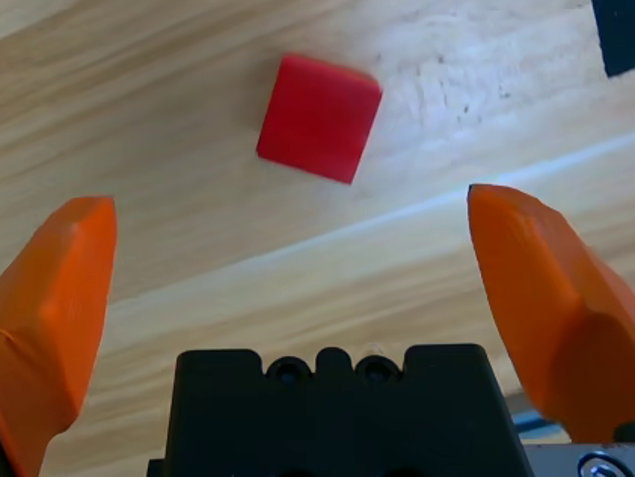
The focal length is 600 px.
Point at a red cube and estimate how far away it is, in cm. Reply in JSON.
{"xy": [319, 118], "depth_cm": 22.6}
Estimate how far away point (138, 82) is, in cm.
27.0
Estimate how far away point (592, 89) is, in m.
0.252
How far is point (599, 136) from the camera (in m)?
0.258
